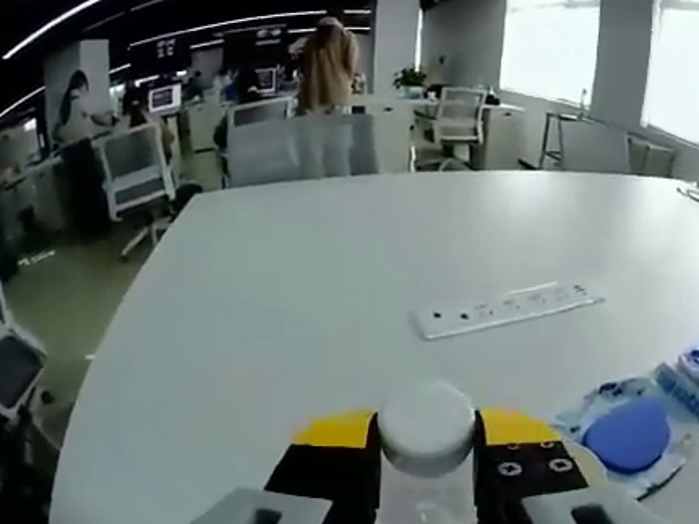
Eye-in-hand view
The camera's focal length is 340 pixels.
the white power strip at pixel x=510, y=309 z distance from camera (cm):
40
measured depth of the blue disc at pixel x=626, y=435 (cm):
21
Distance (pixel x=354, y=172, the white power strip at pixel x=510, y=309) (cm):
70
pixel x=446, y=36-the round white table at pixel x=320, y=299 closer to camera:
round white table at pixel x=320, y=299
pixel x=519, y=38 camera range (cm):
319
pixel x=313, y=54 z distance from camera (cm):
220
